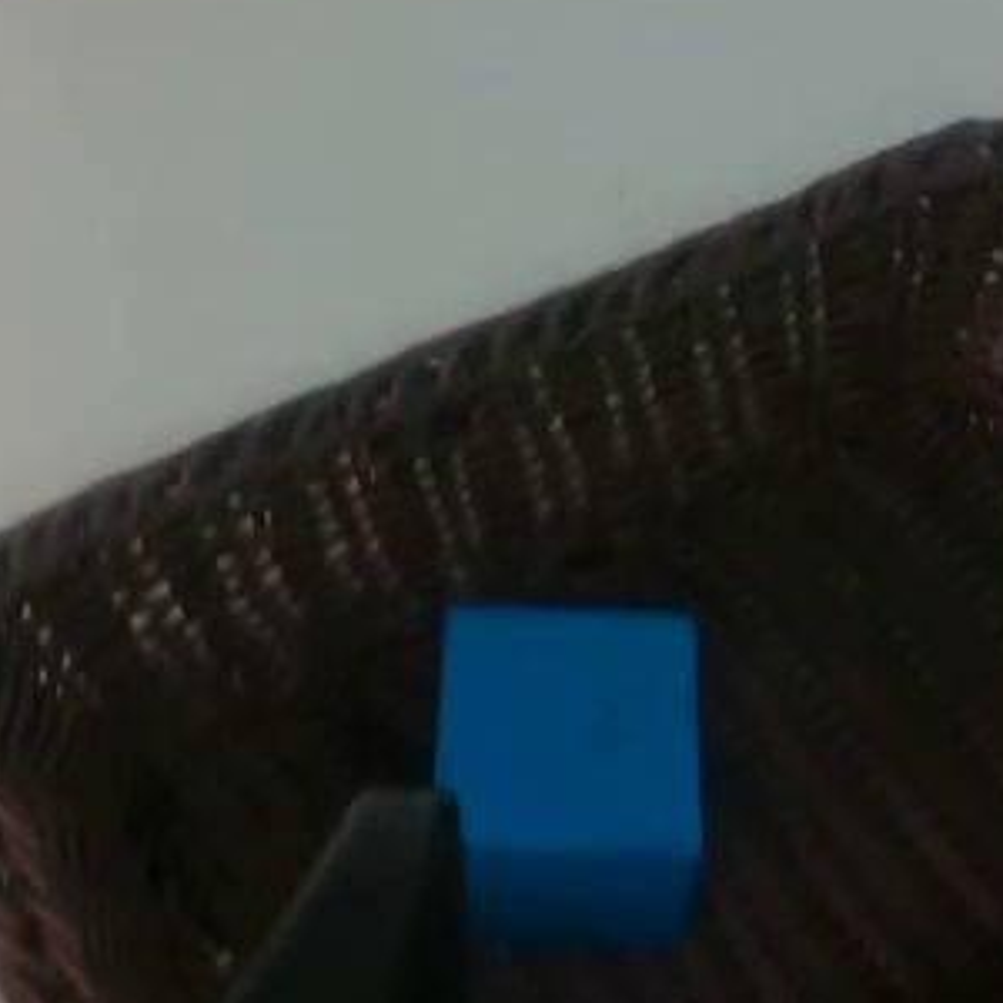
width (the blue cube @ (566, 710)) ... 5 centimetres
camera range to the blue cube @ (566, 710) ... 38 centimetres
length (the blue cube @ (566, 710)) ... 7 centimetres
